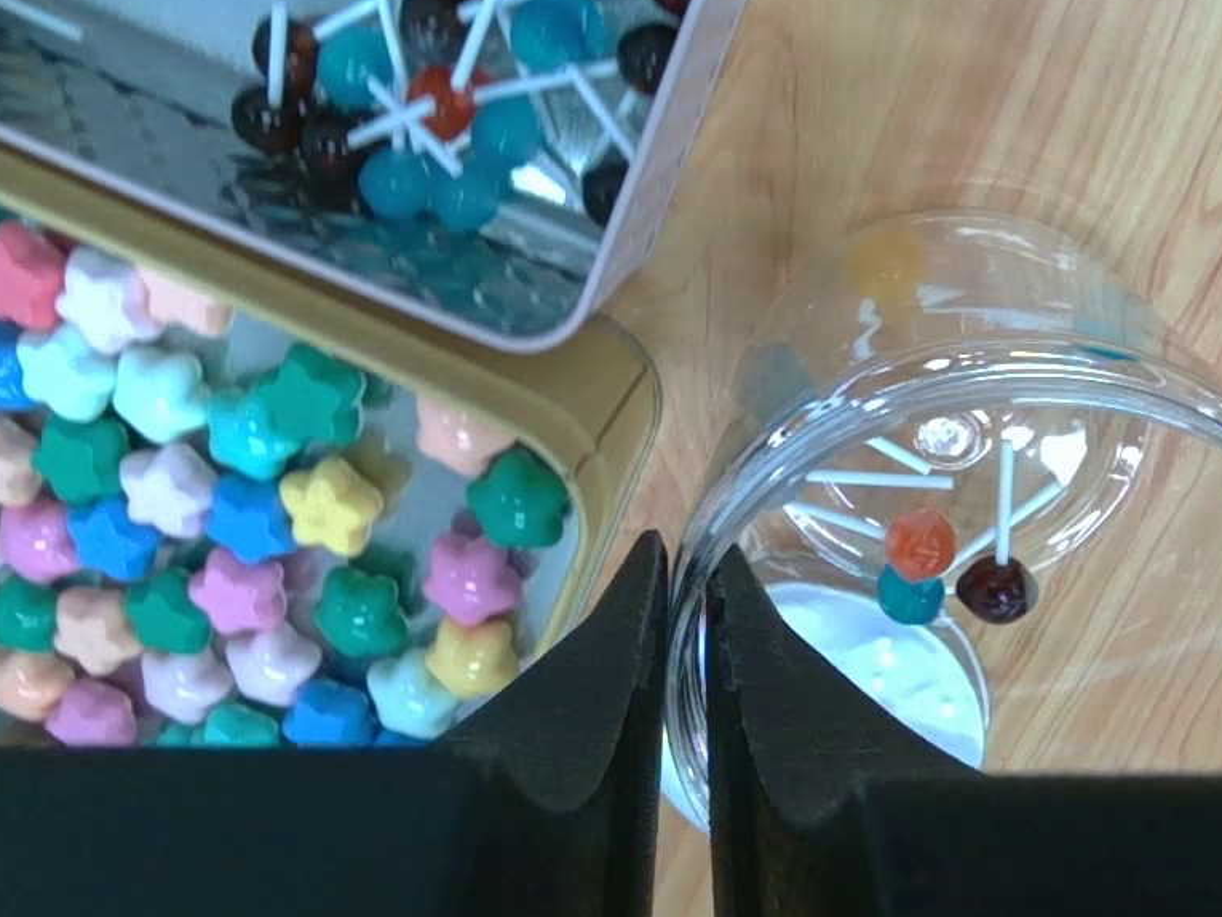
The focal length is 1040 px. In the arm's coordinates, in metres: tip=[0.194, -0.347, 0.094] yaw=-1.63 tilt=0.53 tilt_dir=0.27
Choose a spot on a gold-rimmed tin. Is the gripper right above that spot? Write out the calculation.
Gold-rimmed tin: pixel (618, 376)
Going straight down, the gripper lands at: (766, 373)
Gap right in the picture ≈ -0.029 m
Gap up in the picture ≈ 0.002 m
Picture right, in the arm's axes = (cos(yaw), sin(yaw)) = (cos(-1.63), sin(-1.63)) = (-0.059, -0.998)
Picture up, in the arm's axes = (-sin(yaw), cos(yaw)) = (0.998, -0.059)
Move = gap right × picture right + gap up × picture up = -0.029 × (-0.059, -0.998) + 0.002 × (0.998, -0.059) = (0.004, 0.029) m
New position = tip + move = (0.194, -0.347) + (0.004, 0.029) = (0.198, -0.318) m
Length of the move = √(0.004² + 0.029²) = 0.029 m
Lined up (within 0.02 m)? 0.029 ≥ 0.02, so no
